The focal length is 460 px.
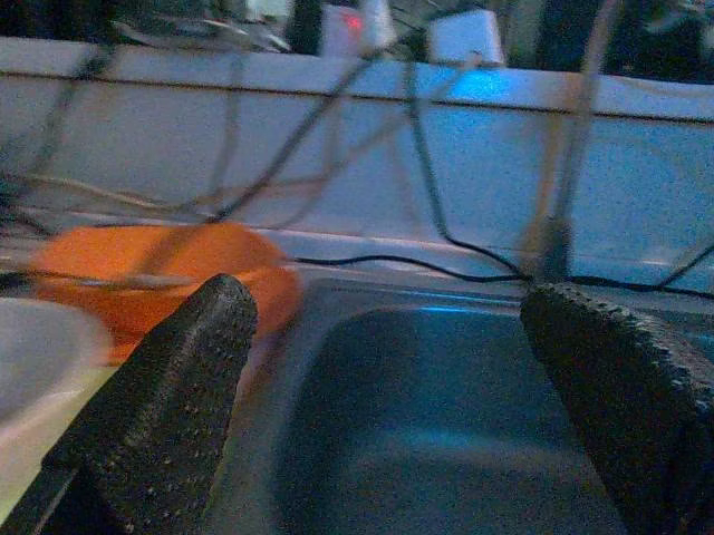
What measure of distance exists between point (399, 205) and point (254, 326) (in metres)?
0.429

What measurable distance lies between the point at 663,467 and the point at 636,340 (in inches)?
0.71

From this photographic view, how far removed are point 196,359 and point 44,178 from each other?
1.956 feet

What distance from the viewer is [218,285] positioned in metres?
0.093

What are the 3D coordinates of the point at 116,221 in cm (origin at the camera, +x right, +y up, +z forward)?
(-29.5, 5.6, 54.3)

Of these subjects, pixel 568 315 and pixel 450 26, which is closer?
pixel 568 315

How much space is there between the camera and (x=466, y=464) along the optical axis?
47.3 cm

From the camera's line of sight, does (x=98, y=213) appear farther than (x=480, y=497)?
Yes

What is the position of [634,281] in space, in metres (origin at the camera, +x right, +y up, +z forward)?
(0.320, -0.016, 0.522)

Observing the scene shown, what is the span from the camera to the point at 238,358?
0.093 metres

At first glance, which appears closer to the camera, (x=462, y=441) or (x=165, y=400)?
(x=165, y=400)

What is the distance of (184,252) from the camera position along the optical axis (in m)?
0.436

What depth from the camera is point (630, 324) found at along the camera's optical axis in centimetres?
7.2

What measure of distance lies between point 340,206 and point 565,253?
247mm

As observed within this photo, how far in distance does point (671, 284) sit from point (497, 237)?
0.688 feet

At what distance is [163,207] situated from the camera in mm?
530

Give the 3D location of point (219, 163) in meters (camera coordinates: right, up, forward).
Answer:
(-0.160, 0.118, 0.509)

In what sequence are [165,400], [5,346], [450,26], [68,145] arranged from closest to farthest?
[165,400], [5,346], [450,26], [68,145]

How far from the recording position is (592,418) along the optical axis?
78 millimetres

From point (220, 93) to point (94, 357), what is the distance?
1.251 ft

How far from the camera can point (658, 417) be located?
0.205 feet

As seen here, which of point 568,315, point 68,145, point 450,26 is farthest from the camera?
point 68,145

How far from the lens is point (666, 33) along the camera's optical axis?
499 mm
